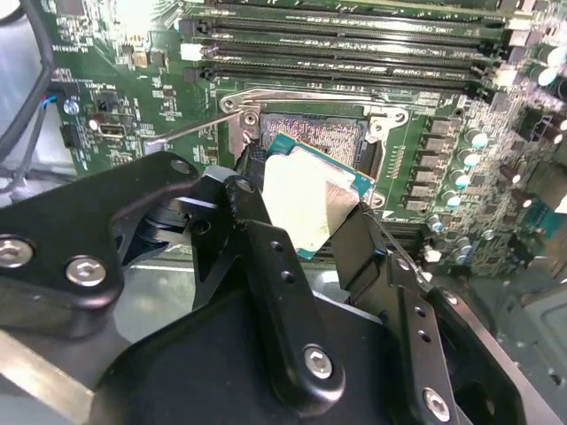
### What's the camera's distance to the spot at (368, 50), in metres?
0.172

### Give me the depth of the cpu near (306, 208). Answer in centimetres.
14.7

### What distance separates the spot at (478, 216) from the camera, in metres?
0.231

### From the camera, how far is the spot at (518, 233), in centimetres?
23.5

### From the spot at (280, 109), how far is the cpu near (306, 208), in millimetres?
69

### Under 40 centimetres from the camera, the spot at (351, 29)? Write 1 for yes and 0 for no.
1

